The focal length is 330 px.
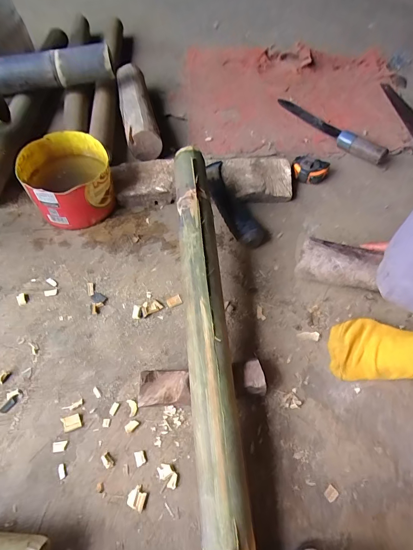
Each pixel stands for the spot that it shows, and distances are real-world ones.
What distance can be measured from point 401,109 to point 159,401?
869 mm

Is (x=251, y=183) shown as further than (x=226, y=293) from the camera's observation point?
Yes

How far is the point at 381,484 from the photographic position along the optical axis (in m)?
0.406

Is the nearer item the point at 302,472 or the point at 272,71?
the point at 302,472

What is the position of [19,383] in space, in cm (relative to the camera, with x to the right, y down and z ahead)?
(-25.6, 14.9, 44.9)

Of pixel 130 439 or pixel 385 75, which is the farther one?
pixel 385 75

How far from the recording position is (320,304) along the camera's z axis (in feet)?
1.750

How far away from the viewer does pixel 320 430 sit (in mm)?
433

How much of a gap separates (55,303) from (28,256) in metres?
0.117

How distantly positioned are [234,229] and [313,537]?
437 mm

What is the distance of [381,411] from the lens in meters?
0.449

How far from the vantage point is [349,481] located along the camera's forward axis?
0.406 meters

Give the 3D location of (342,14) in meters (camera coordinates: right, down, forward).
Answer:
(0.432, -0.825, 1.038)

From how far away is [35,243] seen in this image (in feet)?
1.922

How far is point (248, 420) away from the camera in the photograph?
440 mm

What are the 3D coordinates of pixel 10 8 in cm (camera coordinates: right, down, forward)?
(-51.3, -69.7, 85.8)

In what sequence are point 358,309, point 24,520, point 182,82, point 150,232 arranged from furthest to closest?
point 182,82 > point 150,232 > point 358,309 > point 24,520

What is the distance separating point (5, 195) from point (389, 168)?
0.778 meters

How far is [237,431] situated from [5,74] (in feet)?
2.851

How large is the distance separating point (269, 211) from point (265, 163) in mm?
105

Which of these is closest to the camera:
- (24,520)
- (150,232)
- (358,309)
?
(24,520)

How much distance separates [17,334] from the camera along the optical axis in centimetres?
48.6

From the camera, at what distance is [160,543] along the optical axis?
36.5 cm
